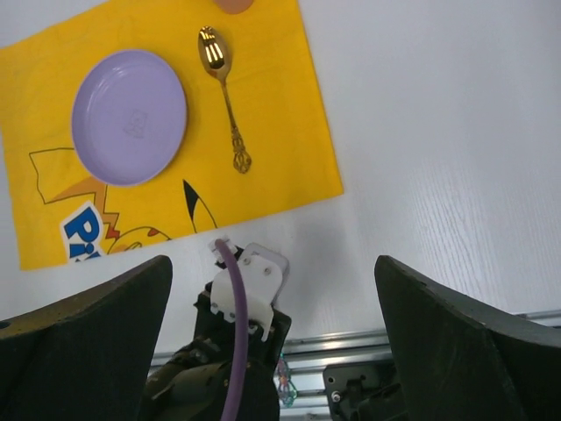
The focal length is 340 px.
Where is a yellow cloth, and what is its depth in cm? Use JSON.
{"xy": [273, 89], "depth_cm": 46.0}
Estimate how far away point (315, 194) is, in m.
0.445
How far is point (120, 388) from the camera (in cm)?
10.1
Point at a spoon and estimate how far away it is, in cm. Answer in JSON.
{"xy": [213, 52], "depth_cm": 46.1}
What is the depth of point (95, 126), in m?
0.530
